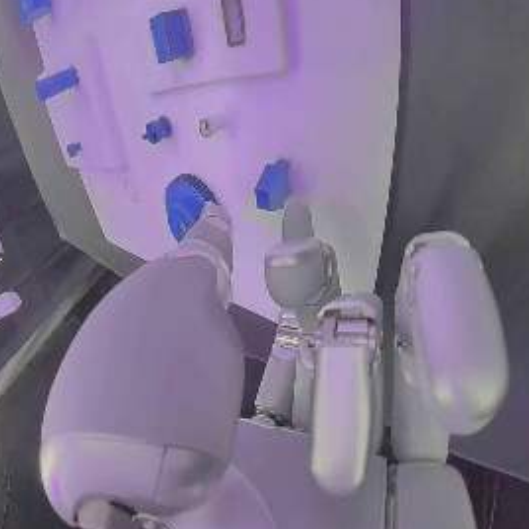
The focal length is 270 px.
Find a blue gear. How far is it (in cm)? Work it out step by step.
Position in the image: (186, 194)
Endpoints: (168, 218), (202, 182)
Apparent size = √((202 − 168)² + (218 − 182)²) = 50 px
Actual size ≈ 3.9 cm
Depth = focal length × actual size / apparent size = 270 × 3.9 / 50 = 21.1 cm
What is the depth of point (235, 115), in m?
0.15
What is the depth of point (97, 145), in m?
0.24
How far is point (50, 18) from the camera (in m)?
0.19
